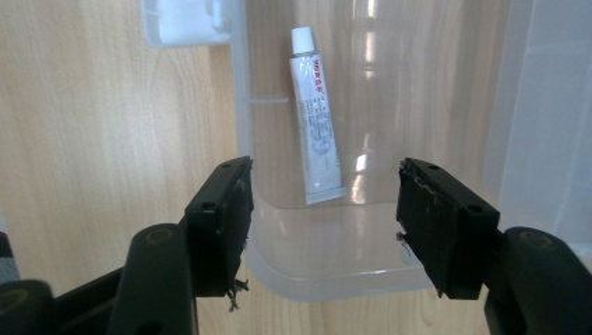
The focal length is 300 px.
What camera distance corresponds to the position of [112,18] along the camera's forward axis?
7.75 inches

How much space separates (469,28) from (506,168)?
127 millimetres

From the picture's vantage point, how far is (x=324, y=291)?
6.23 inches

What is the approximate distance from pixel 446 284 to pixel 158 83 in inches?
8.23

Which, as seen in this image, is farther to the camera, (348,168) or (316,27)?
(348,168)

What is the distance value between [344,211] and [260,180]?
0.077m

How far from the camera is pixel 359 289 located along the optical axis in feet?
0.527

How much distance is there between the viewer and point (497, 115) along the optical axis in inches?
10.04

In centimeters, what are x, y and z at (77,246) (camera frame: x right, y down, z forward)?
(-16.9, 6.1, 23.3)

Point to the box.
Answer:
(335,268)

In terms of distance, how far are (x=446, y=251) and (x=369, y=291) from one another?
93 millimetres

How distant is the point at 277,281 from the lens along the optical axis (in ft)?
0.501

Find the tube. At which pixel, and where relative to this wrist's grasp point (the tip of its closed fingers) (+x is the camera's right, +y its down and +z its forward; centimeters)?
[317,119], offset (0.7, -4.2, 9.5)

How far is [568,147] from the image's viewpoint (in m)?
0.275

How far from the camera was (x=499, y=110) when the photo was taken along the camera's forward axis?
0.254 metres

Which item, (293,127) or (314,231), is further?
(314,231)

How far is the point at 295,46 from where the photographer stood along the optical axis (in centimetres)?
20.6

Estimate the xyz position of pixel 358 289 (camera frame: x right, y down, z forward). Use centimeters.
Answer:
(3.4, 6.4, 16.0)

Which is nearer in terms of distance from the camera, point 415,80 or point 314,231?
point 415,80
